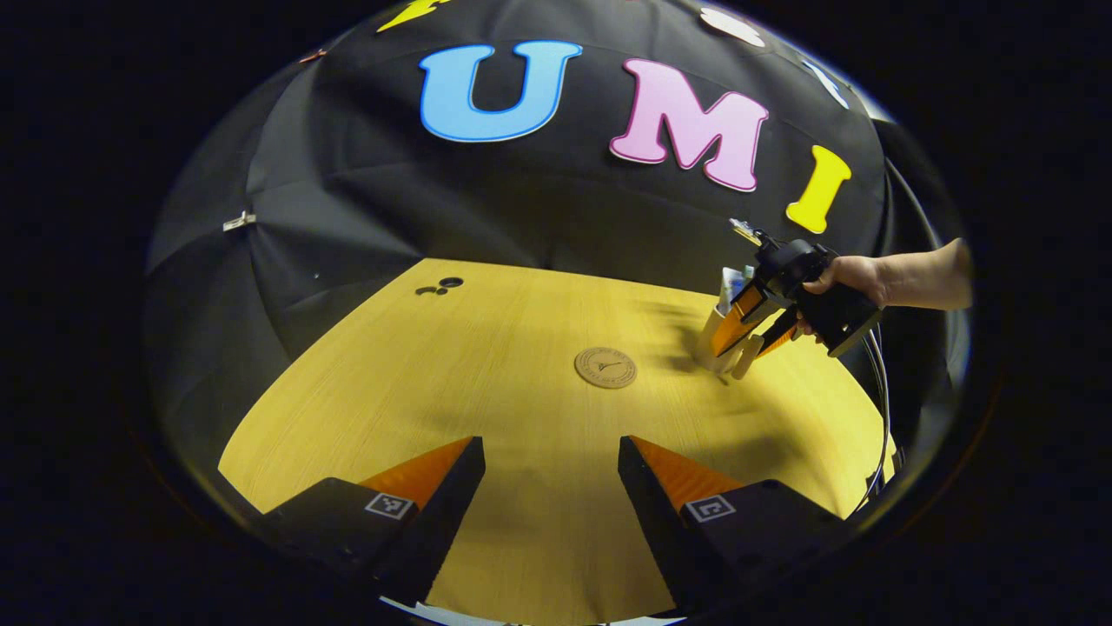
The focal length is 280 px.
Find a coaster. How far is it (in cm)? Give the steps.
Position in the image: (605, 367)
Opposite edges: (574, 362), (636, 372)
Apparent size = √((636 - 574)² + (372 - 362)²) = 63 px
Actual size ≈ 8.7 cm
Distance from the camera = focal length · actual size / apparent size = 280 · 8.7 / 63 = 38.7 cm
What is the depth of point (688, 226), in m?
0.568
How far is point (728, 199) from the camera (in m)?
0.505
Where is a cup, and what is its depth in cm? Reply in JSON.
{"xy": [704, 343], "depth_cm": 39.6}
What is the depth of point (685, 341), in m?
0.451
